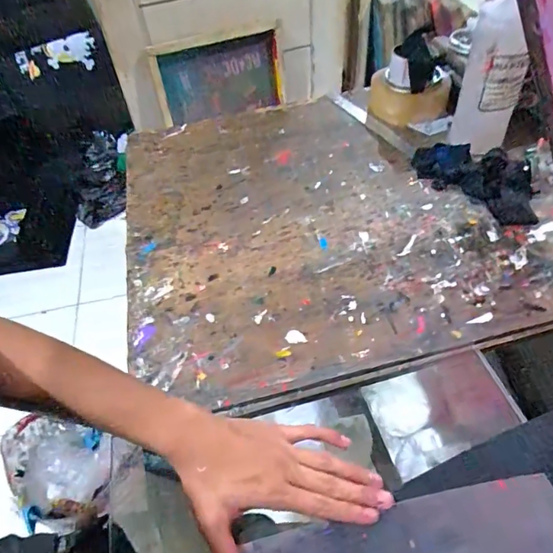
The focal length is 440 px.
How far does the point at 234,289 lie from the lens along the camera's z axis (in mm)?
566

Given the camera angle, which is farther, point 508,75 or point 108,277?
point 108,277

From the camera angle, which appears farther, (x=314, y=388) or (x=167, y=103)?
(x=167, y=103)

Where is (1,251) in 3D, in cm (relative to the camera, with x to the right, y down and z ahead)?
(-98.6, -8.9, 158.8)

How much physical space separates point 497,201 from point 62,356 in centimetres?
58.0

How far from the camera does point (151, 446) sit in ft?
1.289

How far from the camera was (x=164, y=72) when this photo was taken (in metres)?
1.414

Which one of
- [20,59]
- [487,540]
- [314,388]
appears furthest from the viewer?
[20,59]

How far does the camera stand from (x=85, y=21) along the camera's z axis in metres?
1.577

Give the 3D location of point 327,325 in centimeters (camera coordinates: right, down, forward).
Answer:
(5.9, 5.8, 52.0)

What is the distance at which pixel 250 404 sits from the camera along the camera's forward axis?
46.6 cm

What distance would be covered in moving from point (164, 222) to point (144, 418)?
1.122ft

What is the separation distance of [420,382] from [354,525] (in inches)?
28.15

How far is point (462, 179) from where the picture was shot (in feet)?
2.127

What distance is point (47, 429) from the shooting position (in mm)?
892

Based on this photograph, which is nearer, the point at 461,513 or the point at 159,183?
the point at 461,513

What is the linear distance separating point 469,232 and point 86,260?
1.285 m

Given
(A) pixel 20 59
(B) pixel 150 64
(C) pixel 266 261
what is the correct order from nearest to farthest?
(C) pixel 266 261, (B) pixel 150 64, (A) pixel 20 59

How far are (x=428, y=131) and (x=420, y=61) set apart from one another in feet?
0.370

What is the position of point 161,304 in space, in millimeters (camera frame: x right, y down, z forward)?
(-146, 35, 560)

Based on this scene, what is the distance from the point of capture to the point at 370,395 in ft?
3.415

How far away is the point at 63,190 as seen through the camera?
1687mm

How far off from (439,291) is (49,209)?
156.4 cm
